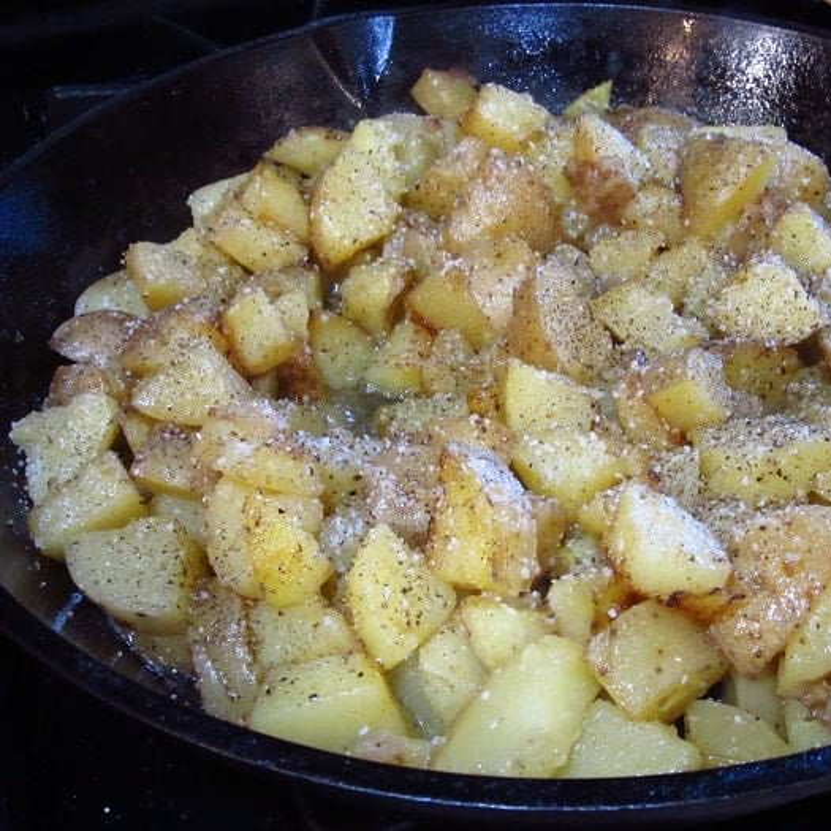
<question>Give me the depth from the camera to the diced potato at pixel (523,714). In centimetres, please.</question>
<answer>39.3 cm</answer>
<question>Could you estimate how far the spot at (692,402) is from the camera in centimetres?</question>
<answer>46.2 cm</answer>
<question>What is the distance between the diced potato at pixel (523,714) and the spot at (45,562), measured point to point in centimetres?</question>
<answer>13.9 cm</answer>
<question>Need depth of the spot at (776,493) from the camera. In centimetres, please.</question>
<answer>44.6 cm</answer>
